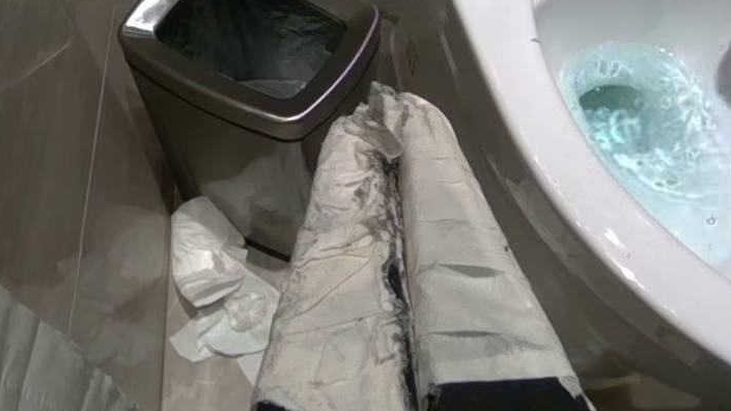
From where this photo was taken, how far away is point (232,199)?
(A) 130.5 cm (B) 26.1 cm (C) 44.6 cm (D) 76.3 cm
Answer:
D
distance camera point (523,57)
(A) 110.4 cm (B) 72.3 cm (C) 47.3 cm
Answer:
C
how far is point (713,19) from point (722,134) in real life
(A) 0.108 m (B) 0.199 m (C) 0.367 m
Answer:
A
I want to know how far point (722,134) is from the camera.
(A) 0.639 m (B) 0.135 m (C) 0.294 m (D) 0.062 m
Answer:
A
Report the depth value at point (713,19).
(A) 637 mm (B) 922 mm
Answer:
A
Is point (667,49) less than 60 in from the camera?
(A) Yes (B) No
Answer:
A
